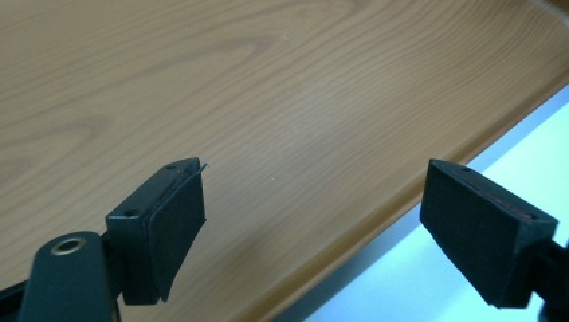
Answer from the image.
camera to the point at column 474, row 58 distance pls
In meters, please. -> Estimated at 0.167 meters.
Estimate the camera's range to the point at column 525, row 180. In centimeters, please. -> Somewhere near 13.8 centimeters.
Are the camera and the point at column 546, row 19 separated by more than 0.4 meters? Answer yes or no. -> no
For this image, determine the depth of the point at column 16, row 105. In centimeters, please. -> Somewhere near 15.2 centimeters.
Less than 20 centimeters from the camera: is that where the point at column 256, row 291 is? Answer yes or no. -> yes
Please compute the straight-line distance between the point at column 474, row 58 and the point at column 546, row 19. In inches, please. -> roughly 2.4 inches
